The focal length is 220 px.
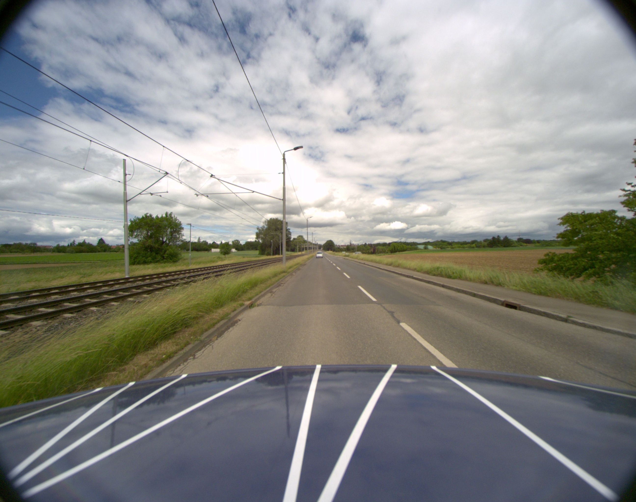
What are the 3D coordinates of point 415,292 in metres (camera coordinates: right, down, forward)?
(4.06, 1.63, 9.40)

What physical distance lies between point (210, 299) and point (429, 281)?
10.2 m

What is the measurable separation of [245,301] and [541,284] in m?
10.1

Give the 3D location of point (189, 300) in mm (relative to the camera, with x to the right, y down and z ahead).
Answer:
(-2502, 907, 4318)

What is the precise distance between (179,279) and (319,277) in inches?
363

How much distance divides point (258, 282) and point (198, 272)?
12.1m

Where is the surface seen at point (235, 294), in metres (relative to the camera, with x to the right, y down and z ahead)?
(-2.72, 1.32, 7.30)

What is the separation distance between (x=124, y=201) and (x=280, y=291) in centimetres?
1480

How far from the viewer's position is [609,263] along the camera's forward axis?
8.22 metres

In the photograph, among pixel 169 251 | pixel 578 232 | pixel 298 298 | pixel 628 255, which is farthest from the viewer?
pixel 169 251

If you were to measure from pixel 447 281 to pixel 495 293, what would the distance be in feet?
10.6

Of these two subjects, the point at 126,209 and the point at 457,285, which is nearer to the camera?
the point at 457,285

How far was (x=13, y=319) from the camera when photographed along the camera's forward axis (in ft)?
20.3

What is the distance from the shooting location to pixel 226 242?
57.8 meters

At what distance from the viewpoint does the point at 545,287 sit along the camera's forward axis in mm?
7594

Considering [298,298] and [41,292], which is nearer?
[298,298]

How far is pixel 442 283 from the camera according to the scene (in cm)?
1061

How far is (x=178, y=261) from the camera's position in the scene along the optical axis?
35.5 m

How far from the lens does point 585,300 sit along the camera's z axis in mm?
6248

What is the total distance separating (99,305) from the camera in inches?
279

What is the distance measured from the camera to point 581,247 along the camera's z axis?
346 inches

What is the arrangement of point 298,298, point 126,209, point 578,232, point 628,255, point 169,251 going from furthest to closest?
1. point 169,251
2. point 126,209
3. point 578,232
4. point 628,255
5. point 298,298

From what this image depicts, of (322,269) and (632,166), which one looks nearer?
(632,166)
